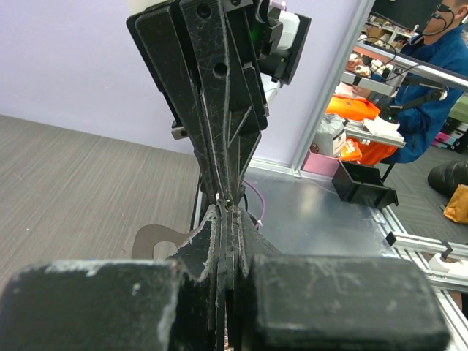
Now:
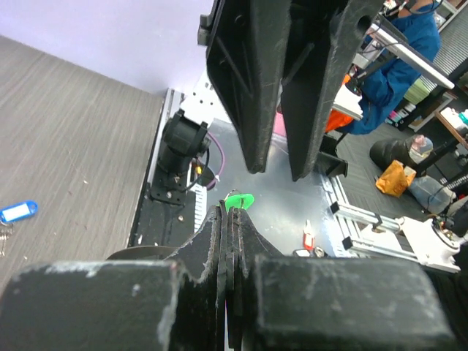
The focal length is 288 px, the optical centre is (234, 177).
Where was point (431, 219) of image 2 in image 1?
out of view
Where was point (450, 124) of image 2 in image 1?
out of view
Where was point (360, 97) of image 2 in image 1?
[397, 125]
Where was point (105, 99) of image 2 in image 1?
[151, 165]
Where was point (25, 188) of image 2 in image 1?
[87, 250]
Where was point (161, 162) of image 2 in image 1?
[202, 213]
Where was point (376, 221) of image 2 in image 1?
[445, 248]
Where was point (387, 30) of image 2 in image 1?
[404, 56]
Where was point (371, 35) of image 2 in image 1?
[389, 63]
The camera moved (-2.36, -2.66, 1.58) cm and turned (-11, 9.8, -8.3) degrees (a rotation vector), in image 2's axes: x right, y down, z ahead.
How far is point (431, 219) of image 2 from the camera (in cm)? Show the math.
In image 1: out of view, so can't triangulate
Estimated depth ≈ 82.7 cm
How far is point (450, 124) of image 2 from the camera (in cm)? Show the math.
In image 1: out of view, so can't triangulate
Estimated depth ≈ 238.3 cm
